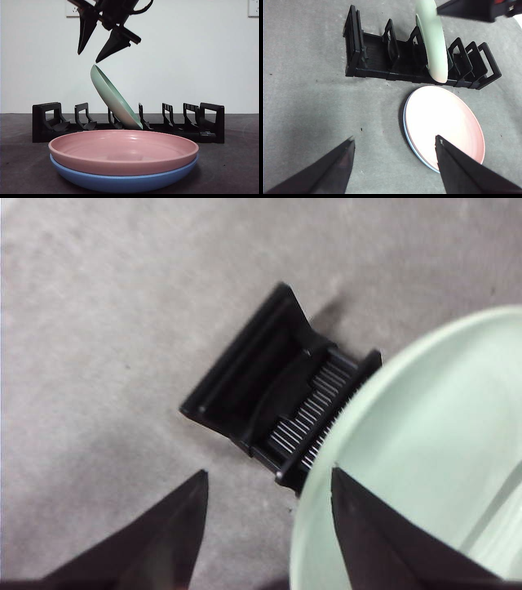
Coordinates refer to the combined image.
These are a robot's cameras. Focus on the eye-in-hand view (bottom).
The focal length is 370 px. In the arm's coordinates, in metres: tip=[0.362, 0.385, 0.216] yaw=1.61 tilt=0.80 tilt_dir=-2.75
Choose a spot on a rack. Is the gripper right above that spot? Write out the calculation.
Rack: at (253, 386)
Going straight down, the gripper lands at: (345, 511)
Gap right in the picture: about -0.053 m
Gap up in the picture: about 0.086 m
Picture right, in the arm's axes = (cos(yaw), sin(yaw)) = (cos(1.61), sin(1.61)) = (-0.039, 0.999)
Picture up, in the arm's axes = (-sin(yaw), cos(yaw)) = (-0.999, -0.039)
Move = gap right * picture right + gap up * picture up = -0.053 * (-0.039, 0.999) + 0.086 * (-0.999, -0.039) = (-0.084, -0.056) m
New position = tip + move = (0.362, 0.385) + (-0.084, -0.056) = (0.278, 0.329) m
Length of the move = sqrt((-0.084)^2 + (-0.056)^2) = 0.101 m
Lined up (within 0.02 m)? 0.101 >= 0.02, so no
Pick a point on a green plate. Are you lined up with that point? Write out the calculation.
Green plate: at (424, 444)
Going straight down, the gripper lands at: (345, 511)
Gap right in the picture: about 0.054 m
Gap up in the picture: about 0.023 m
Picture right, in the arm's axes = (cos(yaw), sin(yaw)) = (cos(1.61), sin(1.61)) = (-0.039, 0.999)
Picture up, in the arm's axes = (-sin(yaw), cos(yaw)) = (-0.999, -0.039)
Move = gap right * picture right + gap up * picture up = 0.054 * (-0.039, 0.999) + 0.023 * (-0.999, -0.039) = (-0.025, 0.053) m
New position = tip + move = (0.362, 0.385) + (-0.025, 0.053) = (0.337, 0.438) m
Length of the move = sqrt((-0.025)^2 + 0.053^2) = 0.059 m
Lined up (within 0.02 m)? 0.059 >= 0.02, so no
